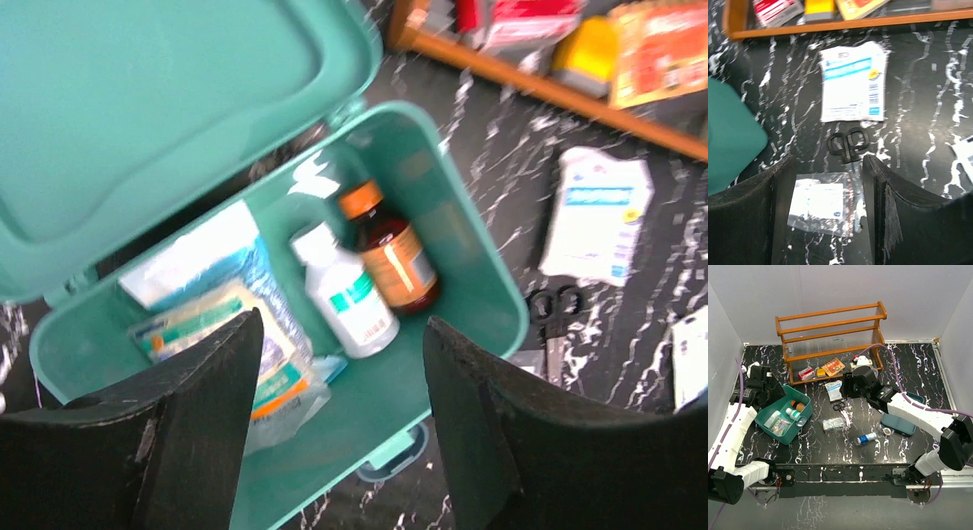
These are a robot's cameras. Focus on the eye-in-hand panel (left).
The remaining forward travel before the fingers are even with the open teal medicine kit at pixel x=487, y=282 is 80 millimetres.
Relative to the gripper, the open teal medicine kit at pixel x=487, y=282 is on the right.
